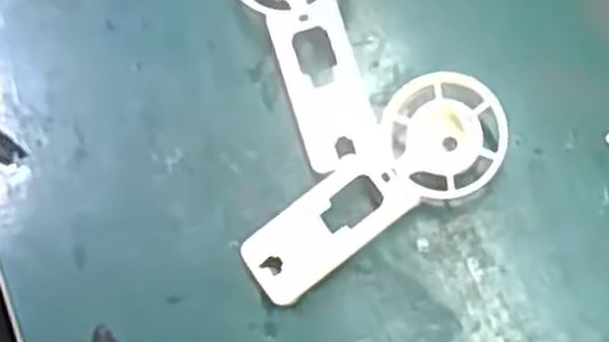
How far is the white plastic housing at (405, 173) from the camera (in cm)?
29.9
